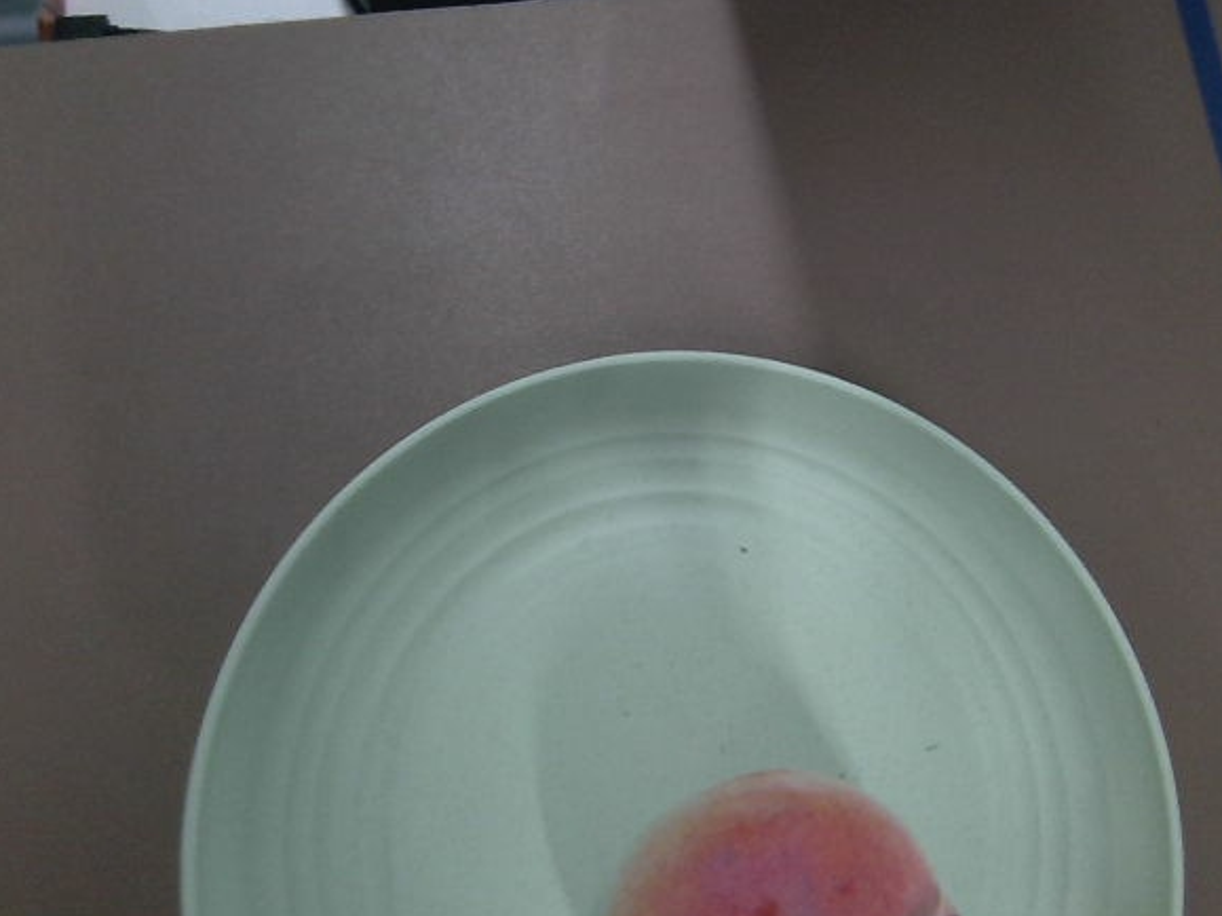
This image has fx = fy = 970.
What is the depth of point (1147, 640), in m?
0.27
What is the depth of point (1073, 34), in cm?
30.9
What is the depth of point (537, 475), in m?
0.25
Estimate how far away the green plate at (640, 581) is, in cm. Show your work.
Actual span ≈ 21.5 cm
Opposite edges: (226, 662), (1134, 662)
Apparent span = 1134 - 226 = 908 px
Depth = focal length × actual span / apparent span = 970 × 21.5 / 908 = 23.0 cm
